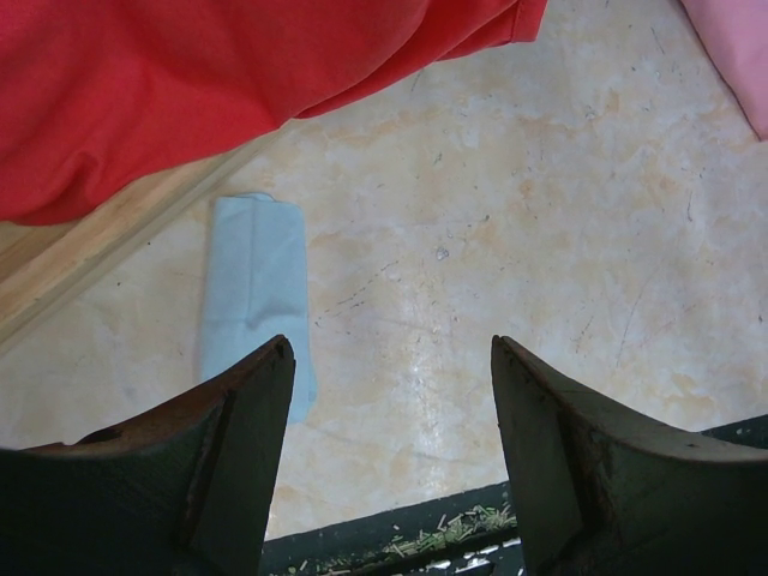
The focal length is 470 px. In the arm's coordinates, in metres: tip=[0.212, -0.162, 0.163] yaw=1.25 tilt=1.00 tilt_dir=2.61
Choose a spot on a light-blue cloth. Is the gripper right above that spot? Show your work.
Light-blue cloth: at (257, 303)
Spot straight below the gripper: (320, 341)
Error right in the picture ≈ -0.038 m
Error up in the picture ≈ 0.023 m
Picture right, in the arm's axes = (cos(yaw), sin(yaw)) = (cos(1.25), sin(1.25)) = (0.315, 0.949)
Picture up, in the arm's axes = (-sin(yaw), cos(yaw)) = (-0.949, 0.315)
Move = error right * picture right + error up * picture up = -0.038 * (0.315, 0.949) + 0.023 * (-0.949, 0.315) = (-0.034, -0.029) m
New position = tip + move = (0.212, -0.162) + (-0.034, -0.029) = (0.178, -0.191) m
Distance to move = sqrt((-0.034)^2 + (-0.029)^2) = 0.045 m
Lined up (within 0.02 m)? 0.045 >= 0.02, so no
